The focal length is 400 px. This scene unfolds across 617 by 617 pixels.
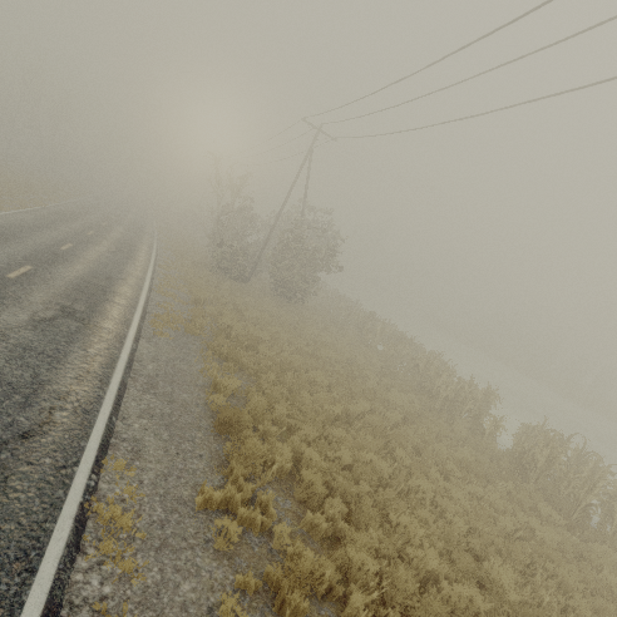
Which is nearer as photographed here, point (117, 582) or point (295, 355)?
point (117, 582)

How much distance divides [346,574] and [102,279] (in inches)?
515

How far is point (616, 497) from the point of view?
1302 centimetres

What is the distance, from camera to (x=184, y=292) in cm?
1911

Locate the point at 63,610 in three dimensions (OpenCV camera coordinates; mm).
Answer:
(-2500, 3073, 3862)

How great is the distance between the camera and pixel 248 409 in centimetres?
918

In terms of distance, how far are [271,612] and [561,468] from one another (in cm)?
1105

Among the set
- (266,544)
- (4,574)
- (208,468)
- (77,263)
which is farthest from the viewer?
(77,263)

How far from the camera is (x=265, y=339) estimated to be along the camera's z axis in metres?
16.2

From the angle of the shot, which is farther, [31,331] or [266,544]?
[31,331]

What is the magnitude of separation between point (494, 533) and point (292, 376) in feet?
22.3

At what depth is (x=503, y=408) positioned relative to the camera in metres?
25.8

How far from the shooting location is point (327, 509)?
7.06 meters

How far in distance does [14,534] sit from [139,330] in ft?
26.4

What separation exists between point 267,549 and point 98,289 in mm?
10981

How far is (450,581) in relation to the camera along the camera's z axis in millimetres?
6874

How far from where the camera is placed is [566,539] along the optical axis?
9689 mm

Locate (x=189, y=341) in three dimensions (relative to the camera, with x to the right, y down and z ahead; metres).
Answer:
(-3.93, 1.12, 12.97)

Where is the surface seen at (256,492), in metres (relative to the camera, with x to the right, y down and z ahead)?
(-0.95, 3.30, 7.05)

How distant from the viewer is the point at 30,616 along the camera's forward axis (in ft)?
11.8

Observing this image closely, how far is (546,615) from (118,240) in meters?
24.9

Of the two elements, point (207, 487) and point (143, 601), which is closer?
point (143, 601)

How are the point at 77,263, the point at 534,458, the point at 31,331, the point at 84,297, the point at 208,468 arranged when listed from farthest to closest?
the point at 77,263 → the point at 534,458 → the point at 84,297 → the point at 31,331 → the point at 208,468
